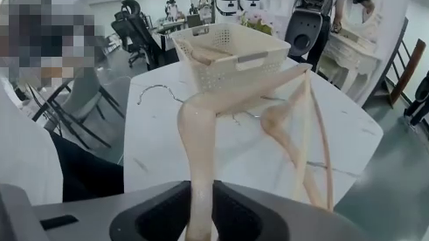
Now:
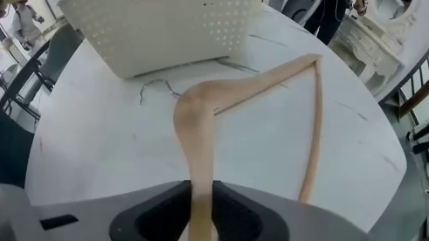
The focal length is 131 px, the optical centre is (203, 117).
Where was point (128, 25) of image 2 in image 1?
[230, 82]
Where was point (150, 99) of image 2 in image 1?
[237, 122]
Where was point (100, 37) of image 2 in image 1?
[213, 87]
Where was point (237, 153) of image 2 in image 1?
[291, 138]
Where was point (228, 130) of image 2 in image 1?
[283, 130]
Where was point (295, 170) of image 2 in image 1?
[316, 141]
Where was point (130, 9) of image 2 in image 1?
[235, 75]
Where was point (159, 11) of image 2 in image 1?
[246, 76]
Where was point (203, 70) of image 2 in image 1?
[256, 103]
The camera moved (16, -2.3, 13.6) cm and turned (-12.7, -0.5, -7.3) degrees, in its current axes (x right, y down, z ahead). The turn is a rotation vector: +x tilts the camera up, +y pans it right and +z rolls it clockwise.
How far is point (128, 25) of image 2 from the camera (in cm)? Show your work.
Same point in image 1: (230, 82)
Lens distortion: too large to triangulate
Depth by eye ≈ 12.0 cm
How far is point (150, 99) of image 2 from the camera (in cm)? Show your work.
Same point in image 1: (237, 122)
Lens distortion: small
Corrected for the turn = (237, 122) rotated by (12.7, 0.5, 7.3) degrees = (240, 97)
Parallax in x = 240 - 150 = 90 px
Pixels from centre = 240 - 203 = 37 px
Depth = (focal length * move right - pixels from centre * move ahead) / parallax = (131 * 16 - 37 * 13.6) / 90 = (2096 - 503.2) / 90 = 1592.8 / 90 = 17.7 cm
